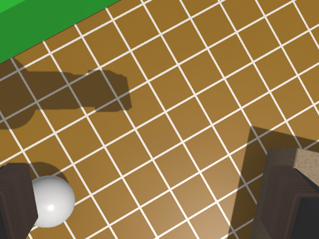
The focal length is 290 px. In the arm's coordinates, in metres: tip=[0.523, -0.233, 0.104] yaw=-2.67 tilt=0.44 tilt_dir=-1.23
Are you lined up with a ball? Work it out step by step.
Ball: at (52, 200)
Where the gripper would land: (139, 173)
Gap right in the image ≈ -0.068 m
Gap up in the image ≈ -0.019 m
Image right, in the arm's axes = (cos(yaw), sin(yaw)) = (cos(-2.67), sin(-2.67)) = (-0.891, -0.454)
Image up, in the arm's axes = (-sin(yaw), cos(yaw)) = (0.454, -0.891)
Move = gap right × image right + gap up × image up = -0.068 × (-0.891, -0.454) + (-0.019) × (0.454, -0.891) = (0.052, 0.048) m
Goal = tip + move = (0.523, -0.233) + (0.052, 0.048) = (0.575, -0.185) m
Distance to move = √(0.052² + 0.048²) = 0.071 m
Lined up (within 0.02 m)? 0.071 ≥ 0.02, so no
